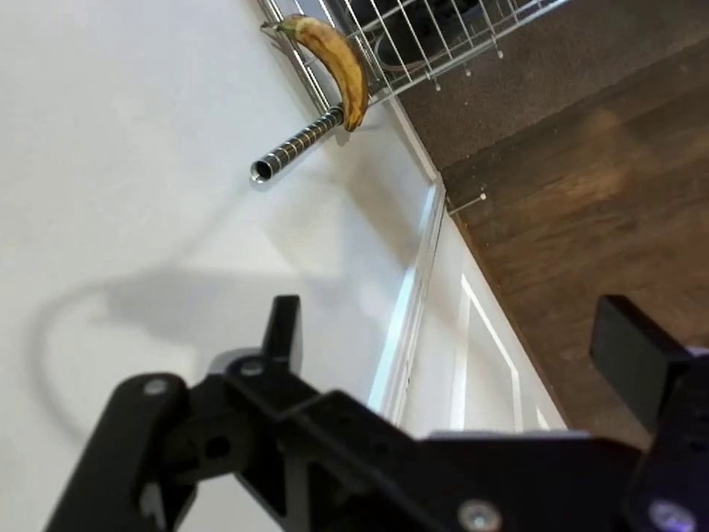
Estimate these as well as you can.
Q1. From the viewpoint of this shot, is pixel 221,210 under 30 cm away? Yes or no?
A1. No

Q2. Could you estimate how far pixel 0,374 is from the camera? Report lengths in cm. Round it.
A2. That's 27 cm.

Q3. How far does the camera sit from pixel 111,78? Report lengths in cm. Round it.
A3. Approximately 45 cm.

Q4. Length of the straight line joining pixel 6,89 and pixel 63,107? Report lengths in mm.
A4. Roughly 42 mm in a straight line.

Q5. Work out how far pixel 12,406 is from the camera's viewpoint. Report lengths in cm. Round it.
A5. Close to 27 cm.

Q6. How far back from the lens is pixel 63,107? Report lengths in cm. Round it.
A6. Roughly 39 cm.

